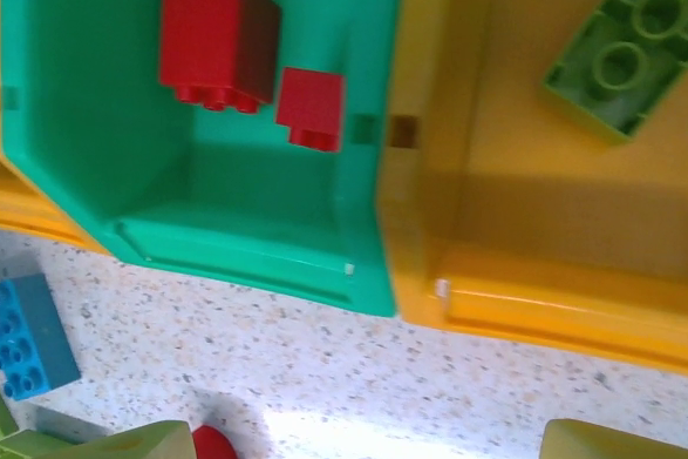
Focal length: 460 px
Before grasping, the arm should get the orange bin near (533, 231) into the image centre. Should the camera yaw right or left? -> right
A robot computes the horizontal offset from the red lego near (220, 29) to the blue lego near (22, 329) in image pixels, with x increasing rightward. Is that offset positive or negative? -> negative
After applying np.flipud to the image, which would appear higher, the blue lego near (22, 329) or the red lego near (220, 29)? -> the blue lego
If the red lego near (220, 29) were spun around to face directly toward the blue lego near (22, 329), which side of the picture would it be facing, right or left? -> left
